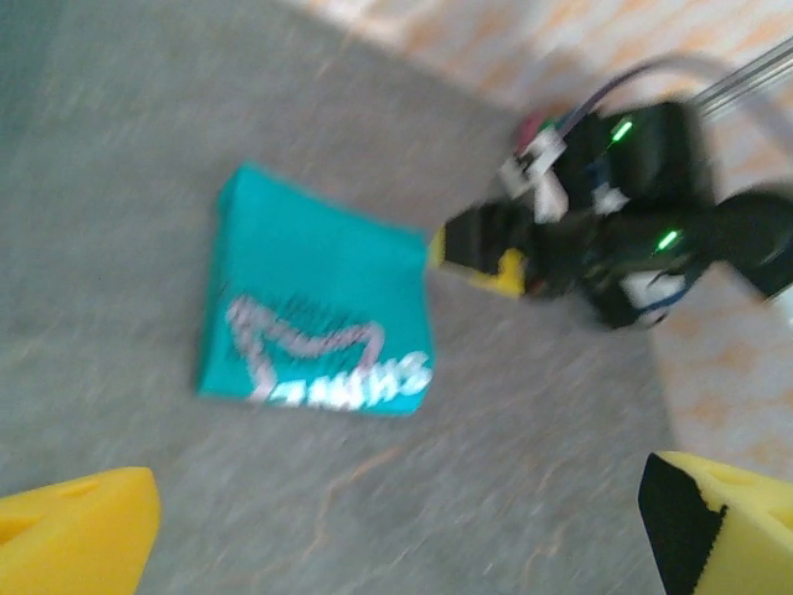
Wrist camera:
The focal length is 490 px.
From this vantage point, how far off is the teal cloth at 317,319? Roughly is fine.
Roughly 41 centimeters.
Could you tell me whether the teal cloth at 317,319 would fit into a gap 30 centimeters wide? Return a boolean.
True
